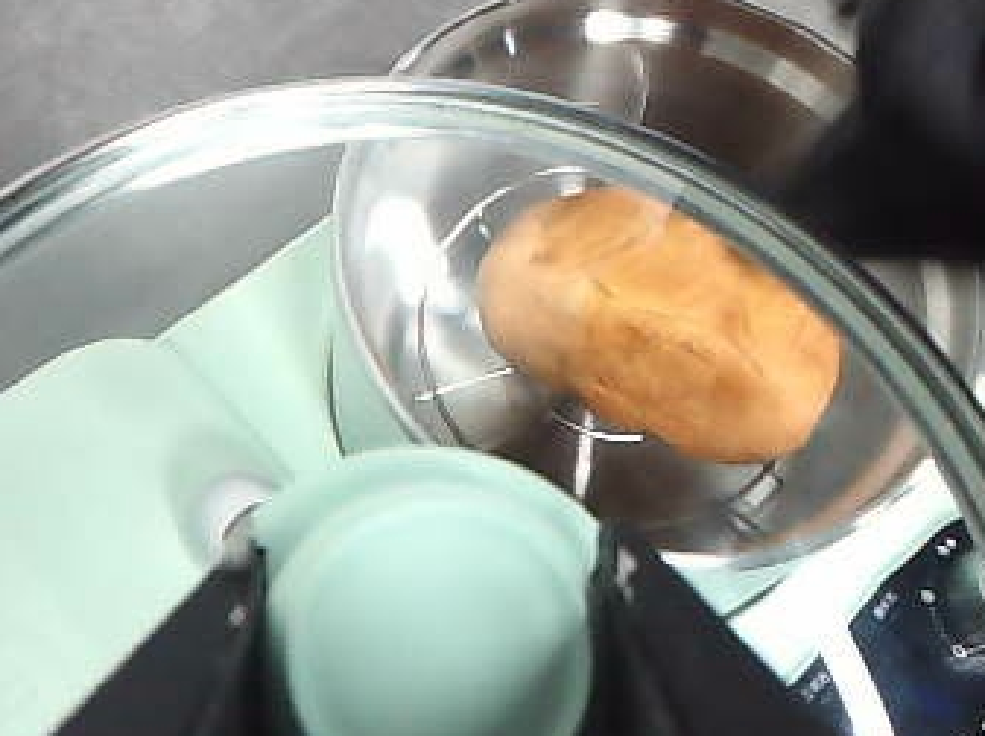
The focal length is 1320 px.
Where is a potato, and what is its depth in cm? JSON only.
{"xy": [618, 302], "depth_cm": 31.5}
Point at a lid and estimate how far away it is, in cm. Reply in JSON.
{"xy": [33, 436], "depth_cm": 34.3}
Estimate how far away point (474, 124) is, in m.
0.181
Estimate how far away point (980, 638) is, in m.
0.365
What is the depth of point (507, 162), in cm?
32.8
